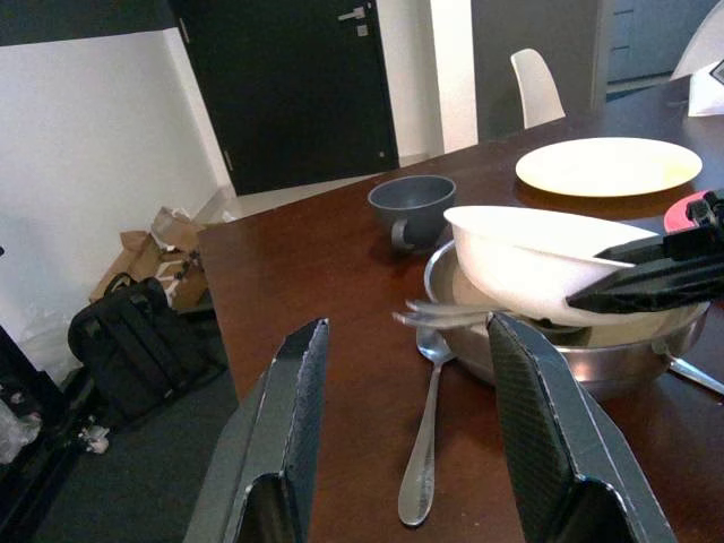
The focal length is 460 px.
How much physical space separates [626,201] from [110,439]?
1183 millimetres

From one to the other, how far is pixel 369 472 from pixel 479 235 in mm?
157

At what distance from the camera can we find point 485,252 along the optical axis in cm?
26.9

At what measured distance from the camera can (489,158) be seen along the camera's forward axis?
0.726 meters

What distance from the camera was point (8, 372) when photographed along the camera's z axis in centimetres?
95.4

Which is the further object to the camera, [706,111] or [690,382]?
[706,111]

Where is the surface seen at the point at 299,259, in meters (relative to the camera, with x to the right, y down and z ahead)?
(-0.079, -0.012, 0.541)

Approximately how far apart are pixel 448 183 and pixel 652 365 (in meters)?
0.312

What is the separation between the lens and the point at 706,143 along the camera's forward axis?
2.049ft

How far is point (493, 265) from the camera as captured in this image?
267 millimetres

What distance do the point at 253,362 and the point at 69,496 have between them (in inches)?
35.45

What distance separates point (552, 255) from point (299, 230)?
421mm

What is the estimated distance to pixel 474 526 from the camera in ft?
0.789

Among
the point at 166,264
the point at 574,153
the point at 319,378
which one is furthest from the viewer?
the point at 166,264

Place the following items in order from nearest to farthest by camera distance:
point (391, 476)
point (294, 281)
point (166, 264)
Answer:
1. point (391, 476)
2. point (294, 281)
3. point (166, 264)

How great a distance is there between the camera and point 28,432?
0.988 m

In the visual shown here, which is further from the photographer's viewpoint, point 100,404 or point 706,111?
point 100,404

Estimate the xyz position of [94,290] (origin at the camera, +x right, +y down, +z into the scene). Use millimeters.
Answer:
(-781, 60, 1310)

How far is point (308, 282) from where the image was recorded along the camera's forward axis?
19.40 inches

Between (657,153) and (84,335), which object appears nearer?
(657,153)

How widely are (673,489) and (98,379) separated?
1.170 m

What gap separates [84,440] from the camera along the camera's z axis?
1.050 meters

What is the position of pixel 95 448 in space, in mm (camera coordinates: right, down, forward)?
(-624, 413, 1048)
